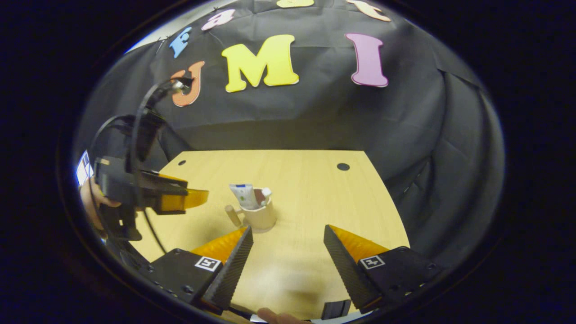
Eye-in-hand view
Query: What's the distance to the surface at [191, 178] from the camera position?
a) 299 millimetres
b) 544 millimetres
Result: b
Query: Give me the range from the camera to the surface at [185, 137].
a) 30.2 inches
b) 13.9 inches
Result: a
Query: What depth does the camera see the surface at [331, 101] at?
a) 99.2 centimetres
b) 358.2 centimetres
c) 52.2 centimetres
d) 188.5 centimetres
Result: c
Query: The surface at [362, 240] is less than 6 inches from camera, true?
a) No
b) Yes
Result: b
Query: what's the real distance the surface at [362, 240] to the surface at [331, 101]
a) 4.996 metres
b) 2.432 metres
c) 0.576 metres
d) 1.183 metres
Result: c
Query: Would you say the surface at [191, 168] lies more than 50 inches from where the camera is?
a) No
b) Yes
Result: a
